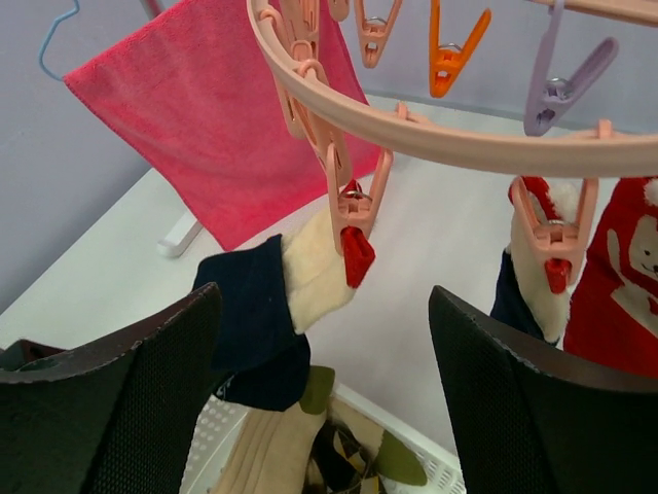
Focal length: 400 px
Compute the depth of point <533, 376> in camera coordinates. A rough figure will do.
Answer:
About 7 centimetres.
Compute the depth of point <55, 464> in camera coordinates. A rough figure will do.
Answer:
About 6 centimetres.
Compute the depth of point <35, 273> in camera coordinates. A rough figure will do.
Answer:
About 68 centimetres.
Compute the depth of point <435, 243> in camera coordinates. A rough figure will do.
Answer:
About 51 centimetres.
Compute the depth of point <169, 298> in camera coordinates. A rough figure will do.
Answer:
About 56 centimetres.
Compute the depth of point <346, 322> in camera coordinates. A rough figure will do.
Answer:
About 47 centimetres.
